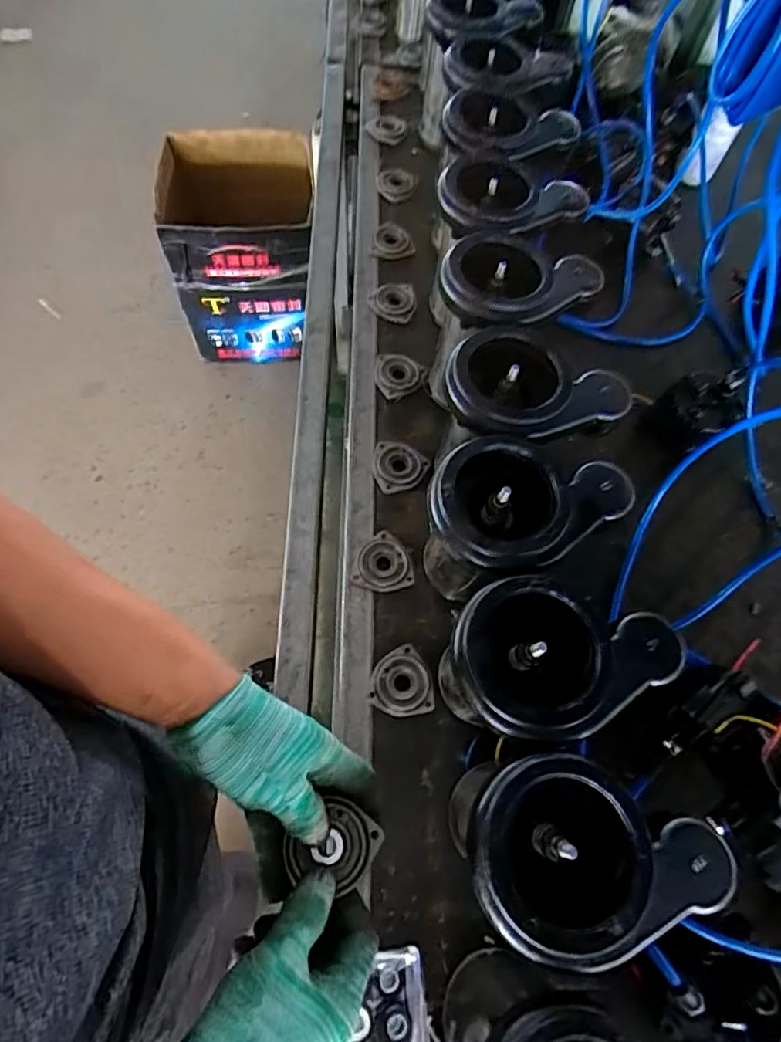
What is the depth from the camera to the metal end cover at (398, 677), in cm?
55.9
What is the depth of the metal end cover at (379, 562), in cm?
61.1
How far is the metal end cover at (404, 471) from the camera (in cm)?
66.7
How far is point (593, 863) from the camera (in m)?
0.34
